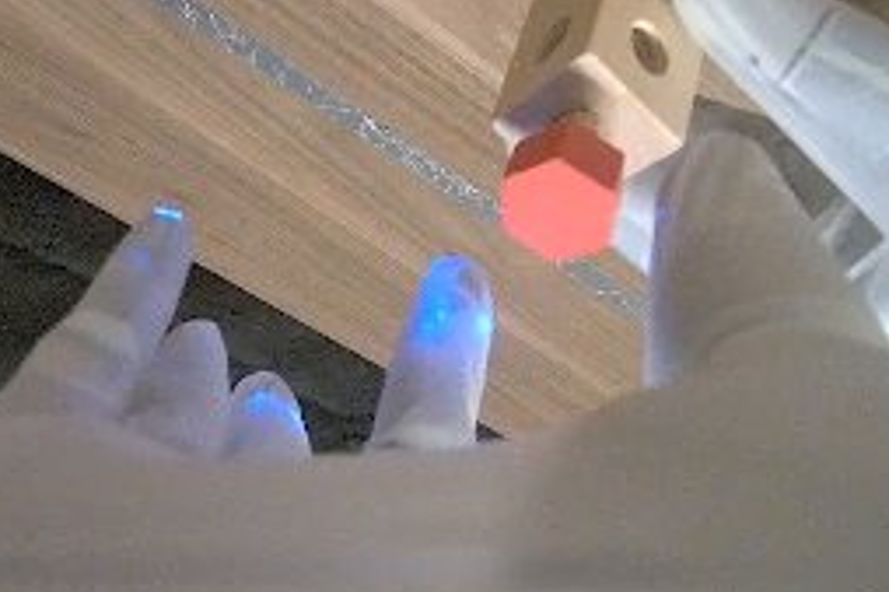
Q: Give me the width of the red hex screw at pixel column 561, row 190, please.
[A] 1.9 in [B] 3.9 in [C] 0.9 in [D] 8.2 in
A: C
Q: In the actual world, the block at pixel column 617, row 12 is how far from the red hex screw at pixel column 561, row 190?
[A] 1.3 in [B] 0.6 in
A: A
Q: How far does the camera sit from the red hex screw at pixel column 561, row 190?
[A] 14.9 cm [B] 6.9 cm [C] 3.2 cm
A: A
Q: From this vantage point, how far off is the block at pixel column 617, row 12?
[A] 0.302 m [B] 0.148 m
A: B
